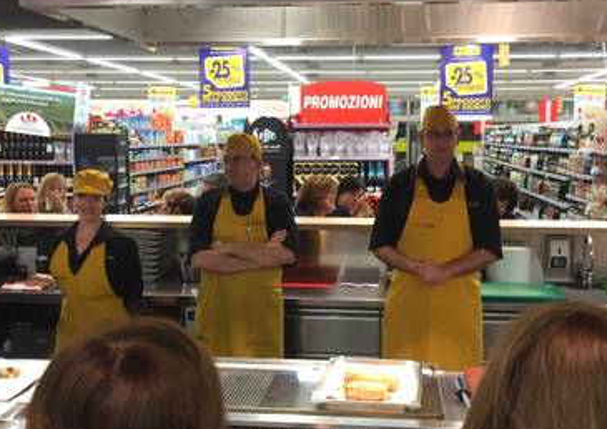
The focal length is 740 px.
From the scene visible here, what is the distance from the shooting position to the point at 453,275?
144 inches

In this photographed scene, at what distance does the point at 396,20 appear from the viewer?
11.7 ft

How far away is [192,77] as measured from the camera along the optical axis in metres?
24.1

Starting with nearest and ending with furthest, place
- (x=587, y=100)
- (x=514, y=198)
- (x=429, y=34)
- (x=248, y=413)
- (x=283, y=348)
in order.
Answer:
(x=248, y=413) < (x=429, y=34) < (x=283, y=348) < (x=514, y=198) < (x=587, y=100)

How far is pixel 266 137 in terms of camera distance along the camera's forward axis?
832 cm

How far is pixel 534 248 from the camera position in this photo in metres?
5.01

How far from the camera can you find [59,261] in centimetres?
367

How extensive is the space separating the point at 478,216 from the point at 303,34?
49.2 inches

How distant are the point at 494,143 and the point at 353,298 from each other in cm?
1623

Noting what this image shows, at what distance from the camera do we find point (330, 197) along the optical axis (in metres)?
6.50

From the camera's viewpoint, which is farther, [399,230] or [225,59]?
[225,59]

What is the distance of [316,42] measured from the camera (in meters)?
3.65

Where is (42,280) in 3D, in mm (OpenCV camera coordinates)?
(-1764, 444, 5026)

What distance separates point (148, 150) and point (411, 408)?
41.6 ft

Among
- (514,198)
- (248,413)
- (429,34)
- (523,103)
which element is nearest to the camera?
(248,413)

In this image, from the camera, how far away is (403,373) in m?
2.42

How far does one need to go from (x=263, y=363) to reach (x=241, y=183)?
1518 millimetres

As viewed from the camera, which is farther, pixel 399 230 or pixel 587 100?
pixel 587 100

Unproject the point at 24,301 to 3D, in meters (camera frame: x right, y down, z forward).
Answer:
(-1.82, 0.57, 4.85)

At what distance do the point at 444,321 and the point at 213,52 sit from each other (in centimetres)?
1027

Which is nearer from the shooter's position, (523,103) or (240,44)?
(240,44)

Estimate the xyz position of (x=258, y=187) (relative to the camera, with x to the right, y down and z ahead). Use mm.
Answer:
(-249, -153, 4132)

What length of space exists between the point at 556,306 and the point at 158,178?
13.8 m
